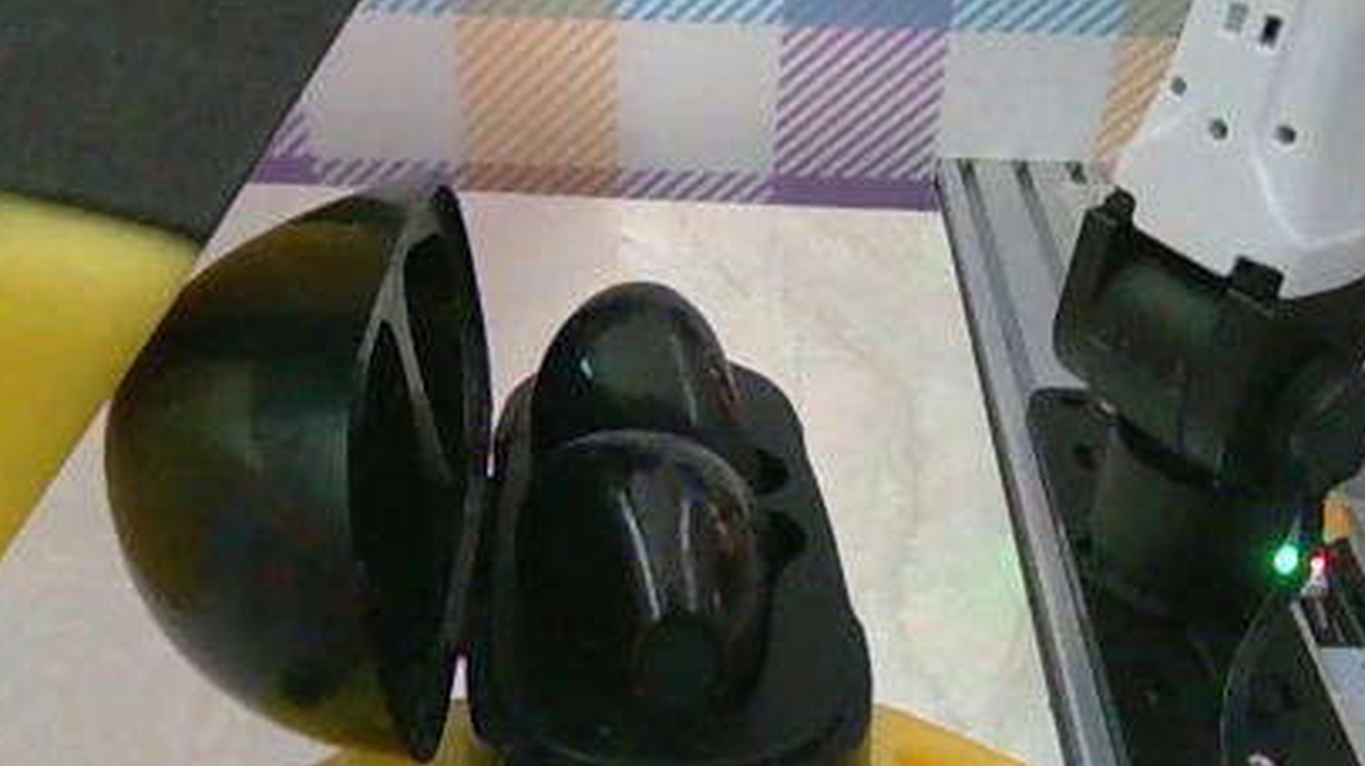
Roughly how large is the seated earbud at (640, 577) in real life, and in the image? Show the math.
Real size ≈ 1.3 cm
Edges: (640, 435), (640, 707)
Apparent size = 707 - 435 = 272 px
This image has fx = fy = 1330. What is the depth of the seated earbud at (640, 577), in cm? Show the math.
Depth = focal length · real size / apparent size = 1330 · 1.3 / 272 = 6.4 cm
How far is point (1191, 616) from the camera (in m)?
0.43
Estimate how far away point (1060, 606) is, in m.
0.46
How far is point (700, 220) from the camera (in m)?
0.68
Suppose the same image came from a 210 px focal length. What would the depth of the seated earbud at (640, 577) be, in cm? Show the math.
Depth = focal length · real size / apparent size = 210 · 1.3 / 272 = 1.0 cm
